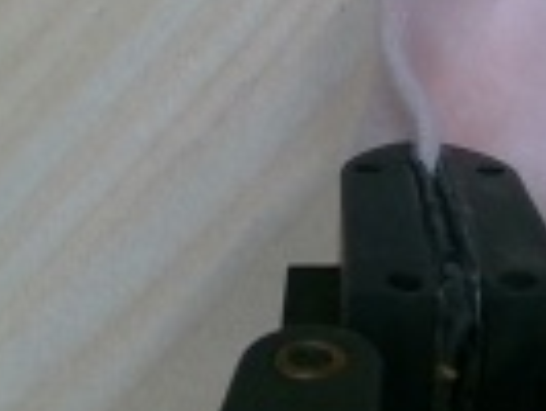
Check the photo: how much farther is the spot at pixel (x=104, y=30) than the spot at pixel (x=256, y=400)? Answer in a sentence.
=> The distance from the camera to the spot at pixel (x=104, y=30) minus the distance to the spot at pixel (x=256, y=400) comes out to 6.5 centimeters.
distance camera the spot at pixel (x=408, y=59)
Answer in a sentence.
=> The spot at pixel (x=408, y=59) has a depth from the camera of 10.2 centimeters.
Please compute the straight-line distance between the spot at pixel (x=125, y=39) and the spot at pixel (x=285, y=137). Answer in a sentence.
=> The spot at pixel (x=285, y=137) lies at a distance from the spot at pixel (x=125, y=39) of about 2.9 centimeters.
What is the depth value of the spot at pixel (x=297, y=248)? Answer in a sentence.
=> The spot at pixel (x=297, y=248) has a depth from the camera of 12.1 centimeters.
